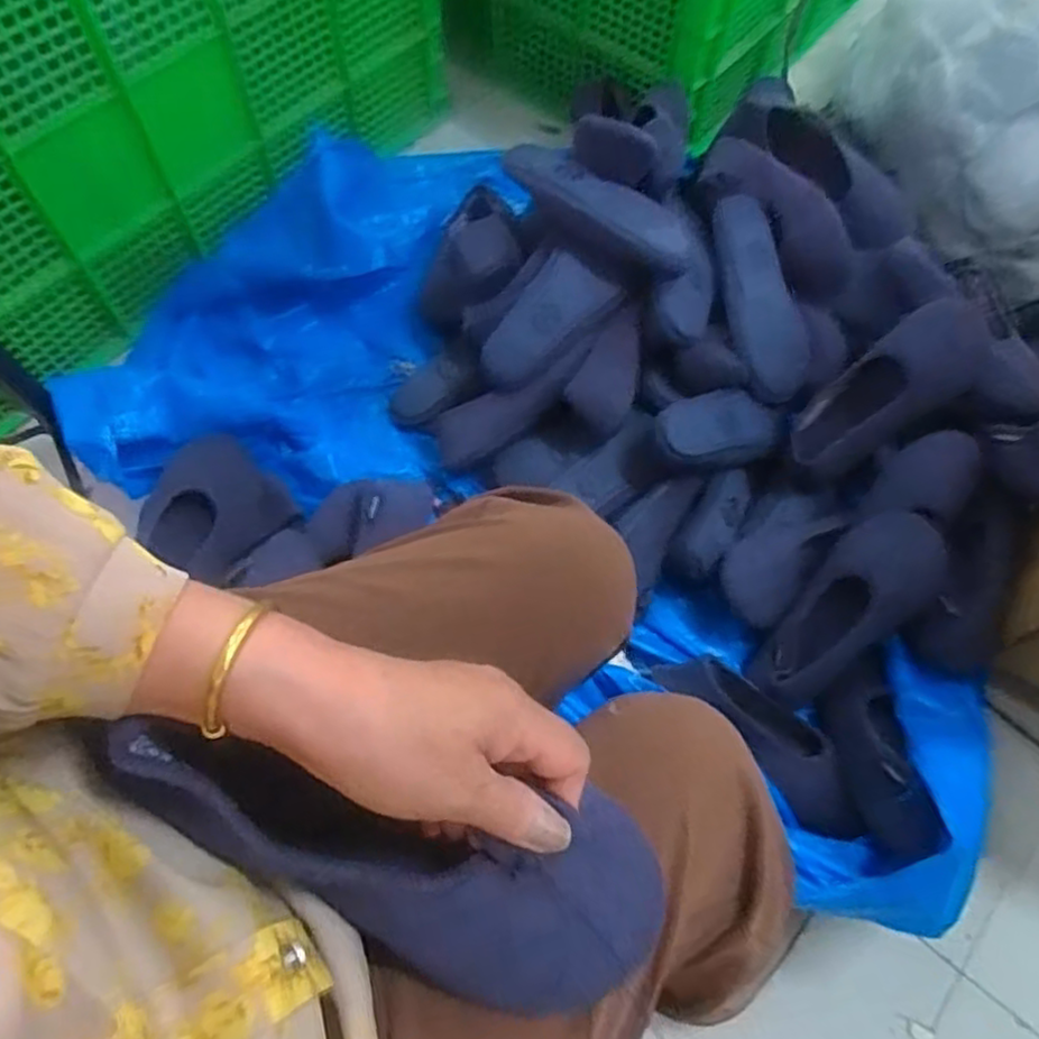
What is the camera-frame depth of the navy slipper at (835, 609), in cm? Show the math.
Edges: (926, 518), (790, 705)
Physical span parallel to the image plane ≈ 24.1 cm
Apparent span = √((926 − 790)² + (705 − 518)²) = 231 px
Focal length ≈ 750 px
Depth = focal length × physical span / apparent span = 750 × 24.1 / 231 = 78.2 cm
